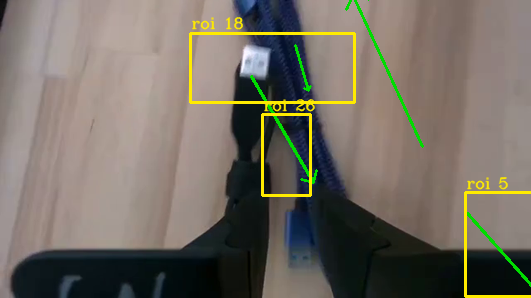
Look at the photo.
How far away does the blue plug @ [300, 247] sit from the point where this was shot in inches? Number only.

5.0

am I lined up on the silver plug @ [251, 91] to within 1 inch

No.

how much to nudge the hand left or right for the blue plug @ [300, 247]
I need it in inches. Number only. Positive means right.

+0.2

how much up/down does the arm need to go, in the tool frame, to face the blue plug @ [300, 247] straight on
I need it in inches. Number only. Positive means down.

+1.2

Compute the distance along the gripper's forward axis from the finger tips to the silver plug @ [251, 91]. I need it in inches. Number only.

1.1

